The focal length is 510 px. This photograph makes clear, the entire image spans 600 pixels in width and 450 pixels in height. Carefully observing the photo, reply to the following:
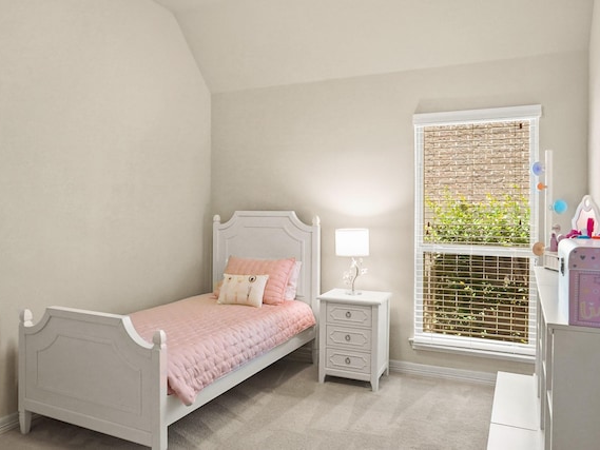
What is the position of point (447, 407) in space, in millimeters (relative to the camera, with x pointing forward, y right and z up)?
(3398, 977, -1208)

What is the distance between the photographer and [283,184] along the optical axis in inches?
178

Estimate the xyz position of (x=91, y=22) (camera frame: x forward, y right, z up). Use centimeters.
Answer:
(347, -144, 139)

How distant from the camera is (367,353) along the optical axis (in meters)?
3.73

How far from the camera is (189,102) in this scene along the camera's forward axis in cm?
450

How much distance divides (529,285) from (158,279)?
9.37 feet

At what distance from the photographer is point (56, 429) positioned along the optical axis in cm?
295

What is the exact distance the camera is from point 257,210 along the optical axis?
461 centimetres

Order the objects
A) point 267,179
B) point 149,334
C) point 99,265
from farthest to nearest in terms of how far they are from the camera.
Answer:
point 267,179, point 99,265, point 149,334

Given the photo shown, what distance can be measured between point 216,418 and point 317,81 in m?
2.78

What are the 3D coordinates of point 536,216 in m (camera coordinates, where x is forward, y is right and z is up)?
(3.67, 1.68, 0.06)

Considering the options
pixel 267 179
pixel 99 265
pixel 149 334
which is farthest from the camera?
pixel 267 179

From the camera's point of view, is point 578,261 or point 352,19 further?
point 352,19

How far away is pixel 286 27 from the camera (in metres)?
4.03

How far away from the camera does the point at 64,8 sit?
3267mm

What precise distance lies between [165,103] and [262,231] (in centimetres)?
135

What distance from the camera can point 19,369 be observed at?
288cm

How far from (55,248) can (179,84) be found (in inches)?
72.7

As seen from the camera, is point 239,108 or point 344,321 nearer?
point 344,321

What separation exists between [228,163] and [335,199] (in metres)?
1.12

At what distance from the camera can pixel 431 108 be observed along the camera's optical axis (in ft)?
12.9

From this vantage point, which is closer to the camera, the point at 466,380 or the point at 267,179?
the point at 466,380

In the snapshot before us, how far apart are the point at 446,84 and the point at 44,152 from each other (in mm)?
2876
